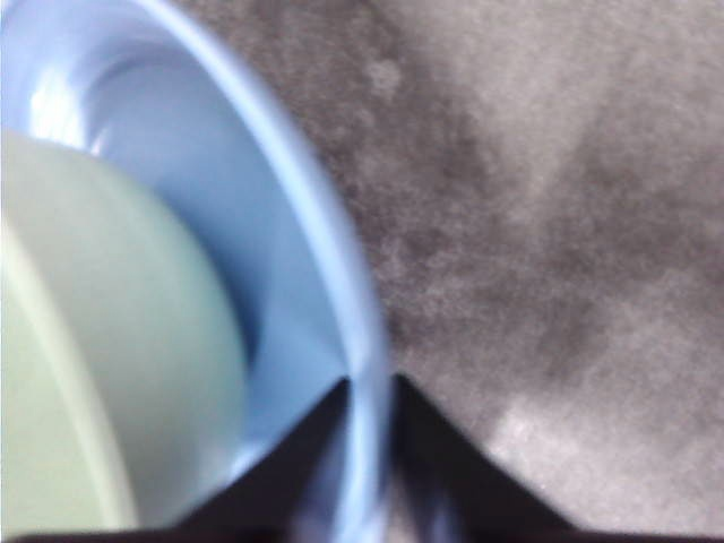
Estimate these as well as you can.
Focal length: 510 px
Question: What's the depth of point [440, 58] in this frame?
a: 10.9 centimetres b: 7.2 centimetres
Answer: a

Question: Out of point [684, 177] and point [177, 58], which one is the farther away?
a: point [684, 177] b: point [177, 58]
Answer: b

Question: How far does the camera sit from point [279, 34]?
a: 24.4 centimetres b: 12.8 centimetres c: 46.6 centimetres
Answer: b

